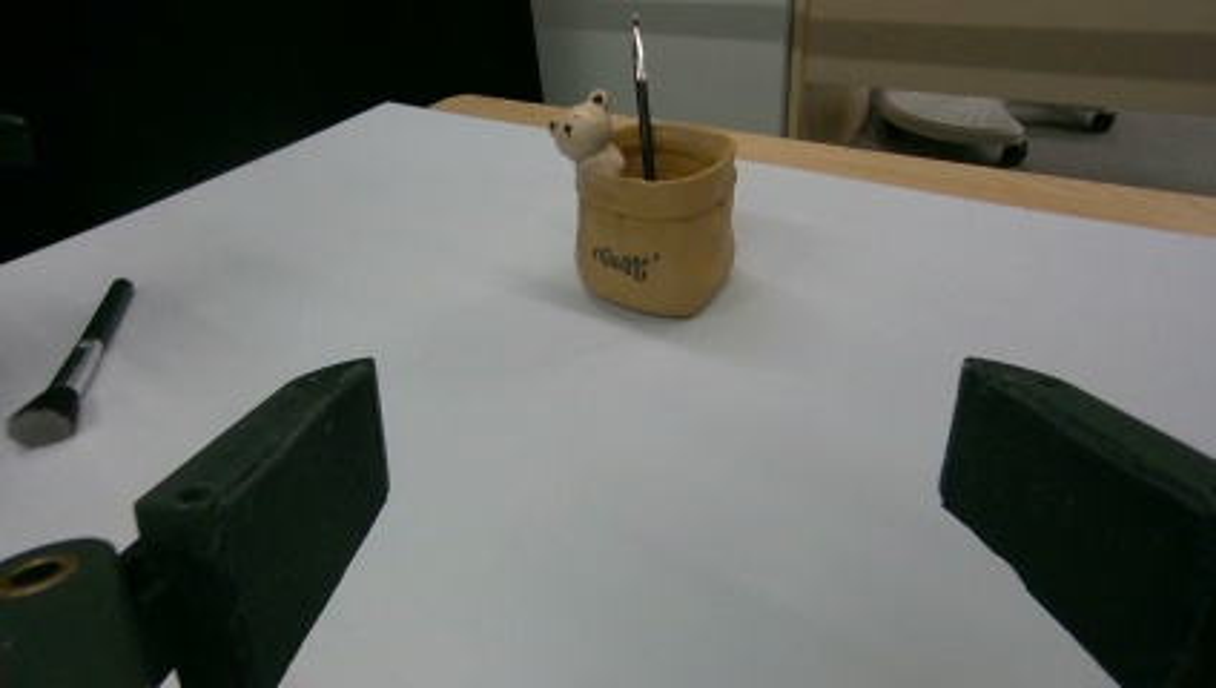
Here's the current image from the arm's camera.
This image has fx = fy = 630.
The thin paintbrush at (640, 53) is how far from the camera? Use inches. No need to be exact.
Approximately 13 inches.
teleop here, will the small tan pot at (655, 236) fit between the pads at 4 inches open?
Yes.
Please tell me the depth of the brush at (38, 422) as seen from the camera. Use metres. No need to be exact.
The camera is 0.29 metres from the brush at (38, 422).
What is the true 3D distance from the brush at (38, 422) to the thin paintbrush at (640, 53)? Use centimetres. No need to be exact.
35 centimetres
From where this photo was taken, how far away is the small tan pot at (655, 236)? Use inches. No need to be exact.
It's about 11 inches away.
